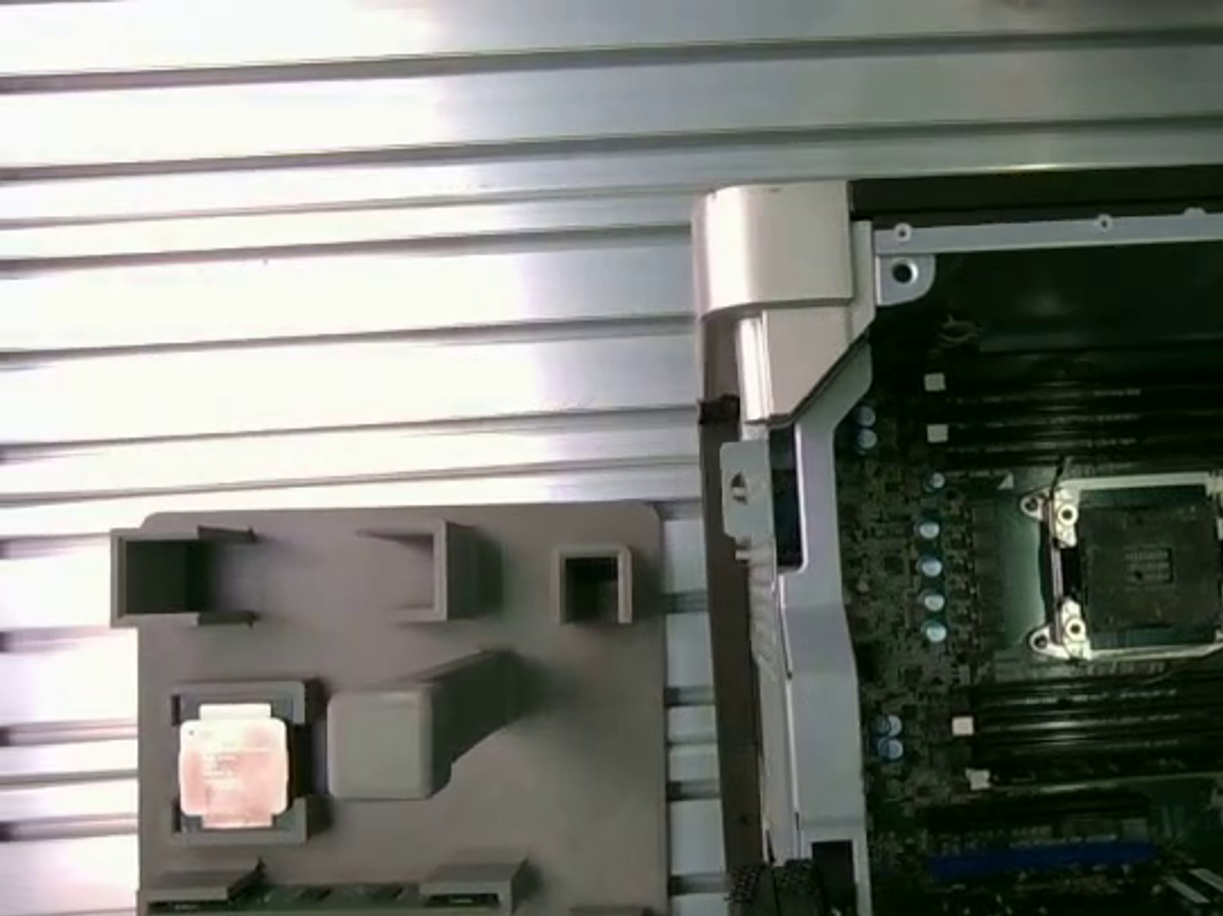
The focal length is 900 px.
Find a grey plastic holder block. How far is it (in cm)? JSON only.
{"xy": [398, 734], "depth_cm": 23.3}
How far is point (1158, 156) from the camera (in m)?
0.392
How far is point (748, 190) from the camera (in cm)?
21.4
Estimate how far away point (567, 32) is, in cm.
38.4
